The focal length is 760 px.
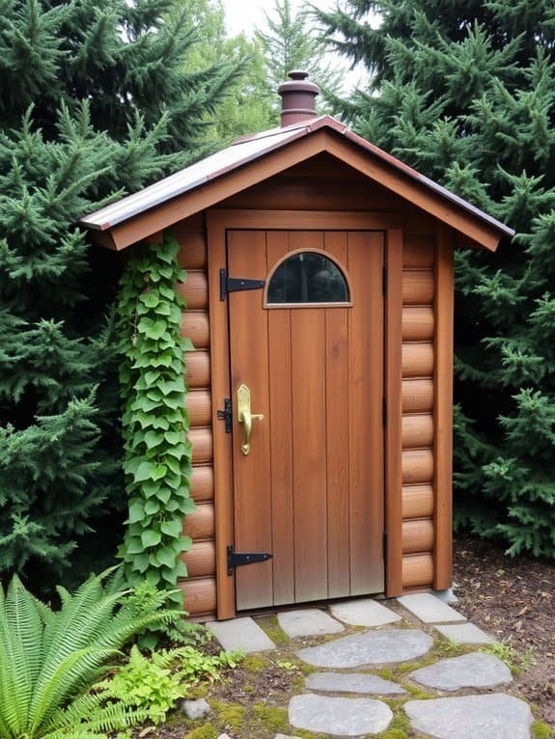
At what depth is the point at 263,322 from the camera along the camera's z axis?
452 centimetres

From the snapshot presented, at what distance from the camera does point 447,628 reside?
4465 mm

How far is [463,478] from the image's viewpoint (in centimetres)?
611

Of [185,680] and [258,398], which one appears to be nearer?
[185,680]

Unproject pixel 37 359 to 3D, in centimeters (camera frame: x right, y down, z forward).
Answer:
(-146, -6, 461)

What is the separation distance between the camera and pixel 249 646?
4.22 meters

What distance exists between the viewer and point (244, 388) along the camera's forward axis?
14.9 feet

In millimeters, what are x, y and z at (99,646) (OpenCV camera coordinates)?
(-905, 1415, 3857)

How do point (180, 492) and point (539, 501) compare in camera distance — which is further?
point (539, 501)

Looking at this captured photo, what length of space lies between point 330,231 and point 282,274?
0.40m

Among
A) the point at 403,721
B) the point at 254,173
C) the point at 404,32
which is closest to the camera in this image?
the point at 403,721

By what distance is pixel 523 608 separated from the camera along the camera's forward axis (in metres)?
5.01

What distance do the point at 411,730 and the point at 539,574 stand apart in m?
2.59

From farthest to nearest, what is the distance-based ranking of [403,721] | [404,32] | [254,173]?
[404,32] > [254,173] > [403,721]

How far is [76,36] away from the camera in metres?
5.85

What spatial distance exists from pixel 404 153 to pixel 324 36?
6.76ft

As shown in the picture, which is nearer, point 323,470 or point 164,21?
point 323,470

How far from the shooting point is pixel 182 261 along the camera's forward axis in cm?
441

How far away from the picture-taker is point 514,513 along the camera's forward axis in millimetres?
5570

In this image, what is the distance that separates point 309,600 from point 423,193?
261 centimetres

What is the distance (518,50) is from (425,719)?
527cm

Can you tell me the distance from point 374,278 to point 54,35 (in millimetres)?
2978

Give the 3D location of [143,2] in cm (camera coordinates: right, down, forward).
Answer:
(-111, -304, 625)
